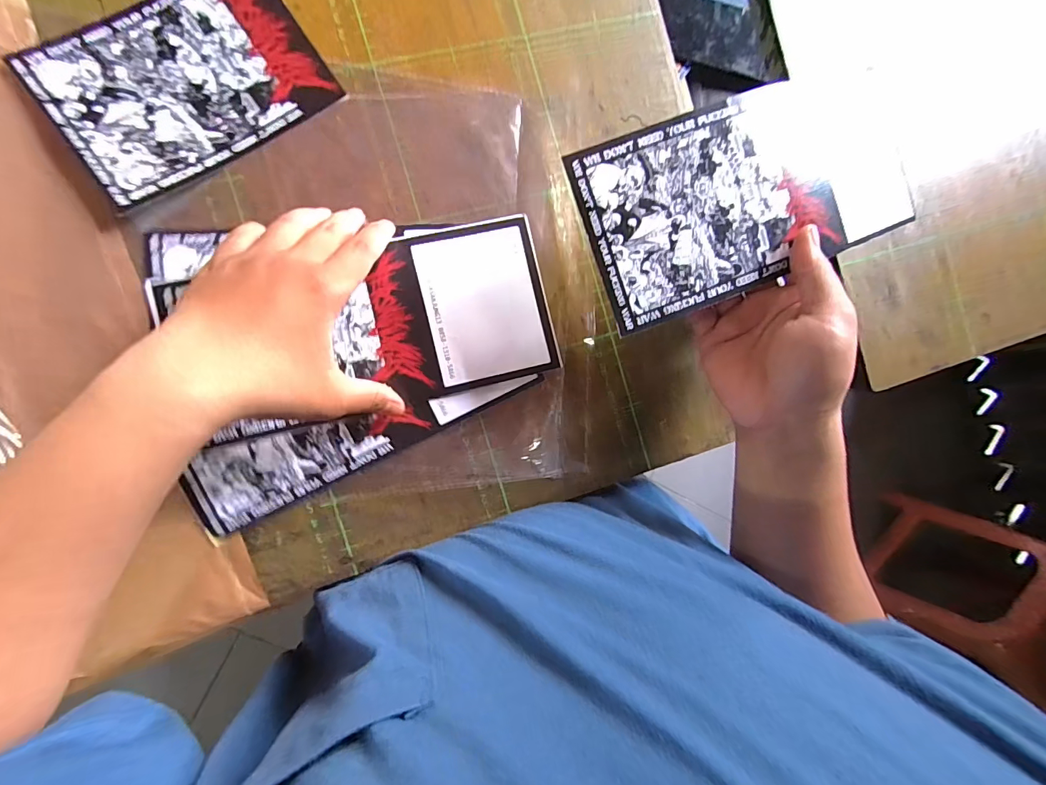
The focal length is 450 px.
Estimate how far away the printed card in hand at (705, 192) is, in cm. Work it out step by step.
Edges: (597, 264), (831, 181)
Real size: about 13.6 cm
Size in the image = sqrt((831 - 597)^2 + (264 - 181)^2) = 248 px
Distance from the camera = focal length * real size / size in the image = 450 * 13.6 / 248 = 24.7 cm
